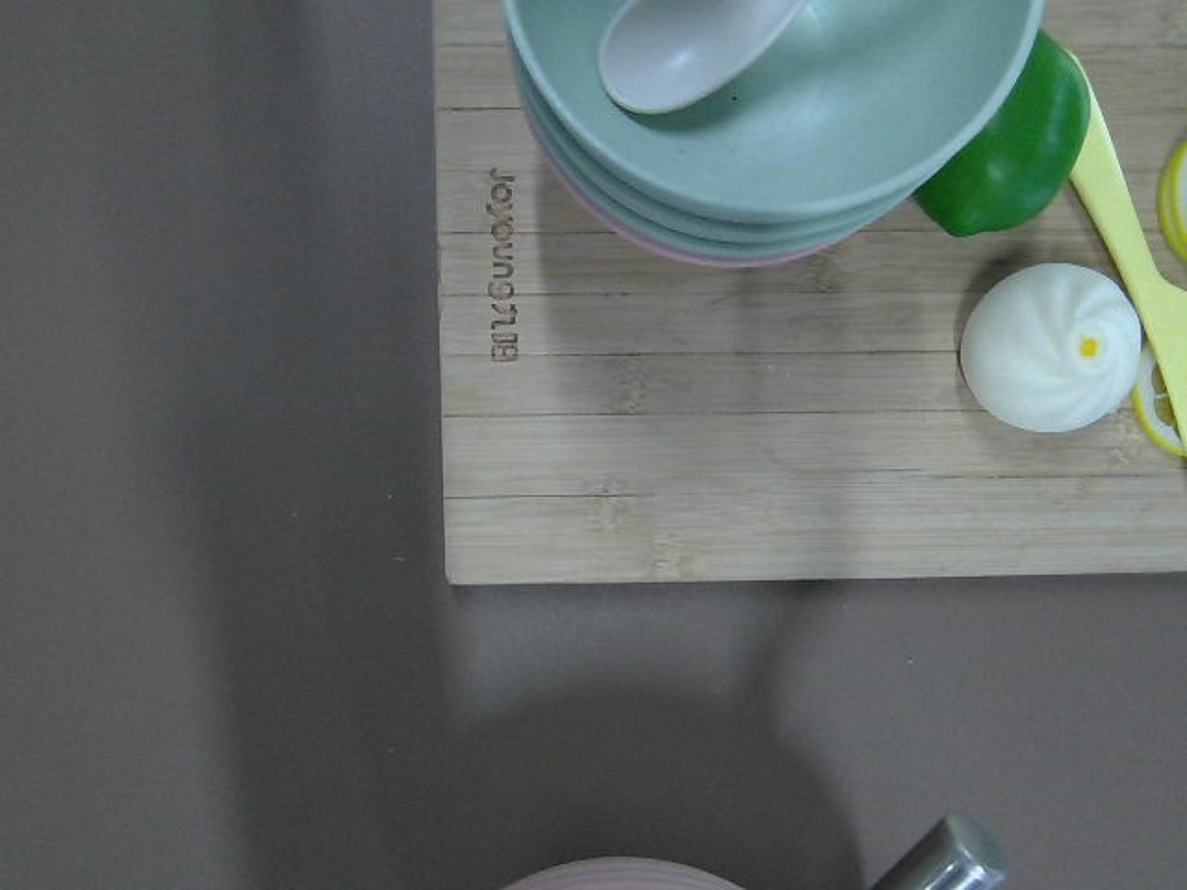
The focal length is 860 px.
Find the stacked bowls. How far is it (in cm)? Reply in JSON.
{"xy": [874, 110], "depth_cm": 24.4}
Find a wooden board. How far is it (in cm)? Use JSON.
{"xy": [742, 425], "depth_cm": 32.1}
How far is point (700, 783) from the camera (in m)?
0.346
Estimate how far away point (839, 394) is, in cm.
32.1
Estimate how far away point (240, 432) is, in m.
0.334
